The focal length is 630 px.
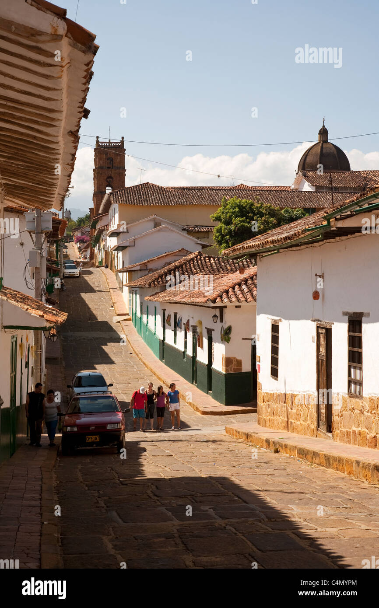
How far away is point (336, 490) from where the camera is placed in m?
8.58

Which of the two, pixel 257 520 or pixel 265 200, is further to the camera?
pixel 265 200

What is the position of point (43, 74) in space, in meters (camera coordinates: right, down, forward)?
(-1.02, -1.60, 4.39)

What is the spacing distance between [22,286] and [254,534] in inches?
650

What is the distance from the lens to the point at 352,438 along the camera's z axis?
11188mm

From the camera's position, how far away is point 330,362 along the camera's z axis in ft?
41.2

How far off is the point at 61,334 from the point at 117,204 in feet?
60.8

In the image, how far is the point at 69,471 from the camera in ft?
38.4

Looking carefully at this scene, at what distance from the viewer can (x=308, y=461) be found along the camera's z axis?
11.2 meters

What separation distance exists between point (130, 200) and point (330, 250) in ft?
140

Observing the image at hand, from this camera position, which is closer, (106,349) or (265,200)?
(106,349)

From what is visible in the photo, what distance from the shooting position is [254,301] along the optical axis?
20.4 meters

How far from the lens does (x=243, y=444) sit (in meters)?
14.7

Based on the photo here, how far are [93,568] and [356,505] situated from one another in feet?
11.9

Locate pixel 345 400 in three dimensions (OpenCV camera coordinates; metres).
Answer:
(2.85, 1.78, 11.55)

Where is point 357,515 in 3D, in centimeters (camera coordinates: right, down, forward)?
(192, 242, 721)

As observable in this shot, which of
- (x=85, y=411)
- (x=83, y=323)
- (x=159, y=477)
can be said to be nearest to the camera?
(x=159, y=477)

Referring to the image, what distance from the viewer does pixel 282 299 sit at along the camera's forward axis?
15.1 meters

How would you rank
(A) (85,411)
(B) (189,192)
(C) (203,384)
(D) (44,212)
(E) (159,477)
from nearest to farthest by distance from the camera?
1. (E) (159,477)
2. (A) (85,411)
3. (D) (44,212)
4. (C) (203,384)
5. (B) (189,192)

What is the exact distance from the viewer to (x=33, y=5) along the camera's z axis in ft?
12.2

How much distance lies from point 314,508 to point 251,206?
3494cm

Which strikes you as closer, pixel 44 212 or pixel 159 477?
pixel 159 477

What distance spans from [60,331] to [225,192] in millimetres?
26382
